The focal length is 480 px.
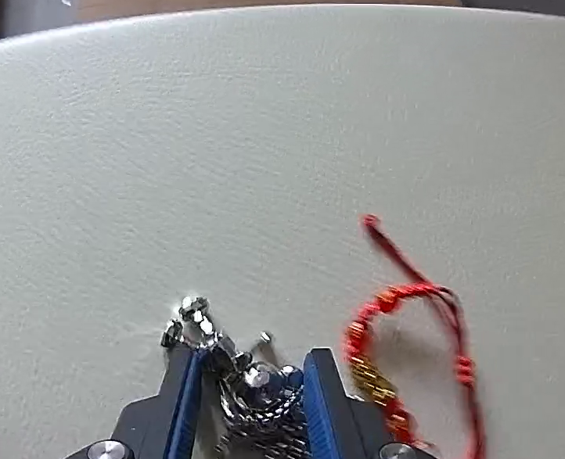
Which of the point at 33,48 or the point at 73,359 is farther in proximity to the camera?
the point at 33,48

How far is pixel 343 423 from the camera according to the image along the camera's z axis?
88mm

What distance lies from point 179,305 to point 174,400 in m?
0.041

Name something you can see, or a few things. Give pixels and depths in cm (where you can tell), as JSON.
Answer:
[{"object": "silver ball-chain necklace", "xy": [257, 407]}, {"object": "white table", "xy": [89, 180], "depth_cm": 13.6}, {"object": "red cord bracelet", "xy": [410, 360]}]

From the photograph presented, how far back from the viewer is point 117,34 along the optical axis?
0.502ft

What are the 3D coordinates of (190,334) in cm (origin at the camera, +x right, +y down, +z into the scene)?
(-2.4, 2.8, 12.6)

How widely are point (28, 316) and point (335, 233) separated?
93 millimetres

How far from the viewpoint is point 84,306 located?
0.125 meters

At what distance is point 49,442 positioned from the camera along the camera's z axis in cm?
11.2

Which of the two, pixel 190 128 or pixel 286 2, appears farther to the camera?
pixel 286 2

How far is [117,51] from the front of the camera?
15.1cm

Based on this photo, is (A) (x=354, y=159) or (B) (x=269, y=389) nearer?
(B) (x=269, y=389)

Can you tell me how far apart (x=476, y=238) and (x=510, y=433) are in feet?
0.217

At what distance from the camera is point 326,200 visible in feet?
0.483

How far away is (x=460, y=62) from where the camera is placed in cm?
17.5

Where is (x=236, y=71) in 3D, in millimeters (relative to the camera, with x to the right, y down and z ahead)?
(-15, -53, 156)

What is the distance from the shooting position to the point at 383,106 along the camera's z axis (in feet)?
0.530

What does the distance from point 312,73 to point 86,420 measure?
0.430 ft
